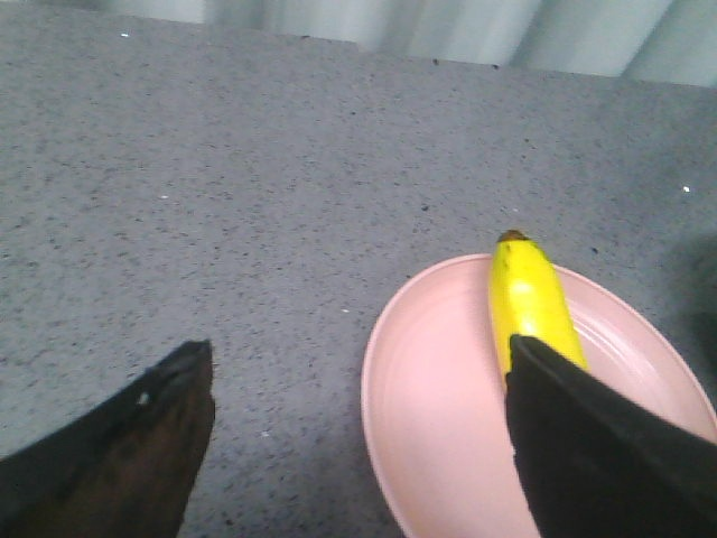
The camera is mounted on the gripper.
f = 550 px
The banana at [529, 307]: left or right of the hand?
Right.
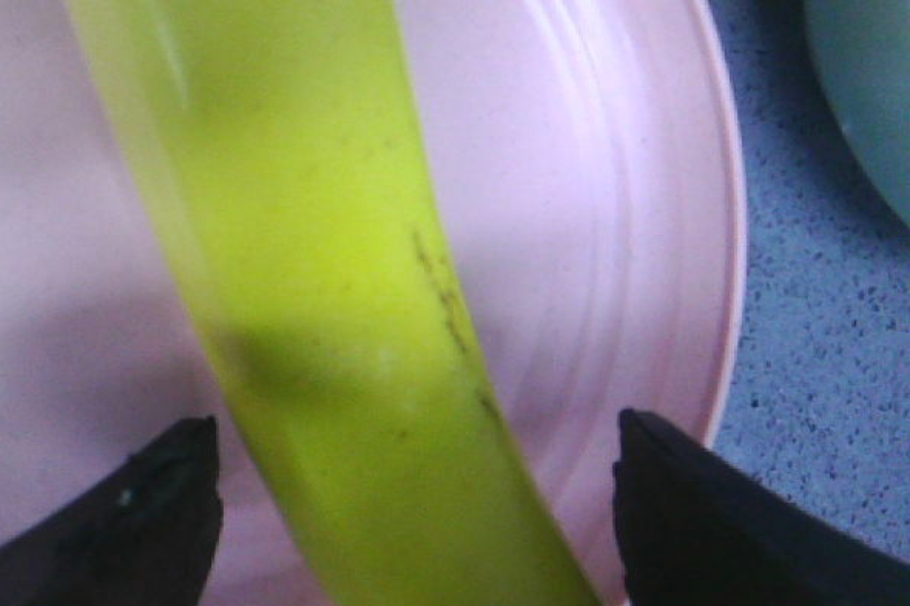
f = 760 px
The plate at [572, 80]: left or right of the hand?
Right.
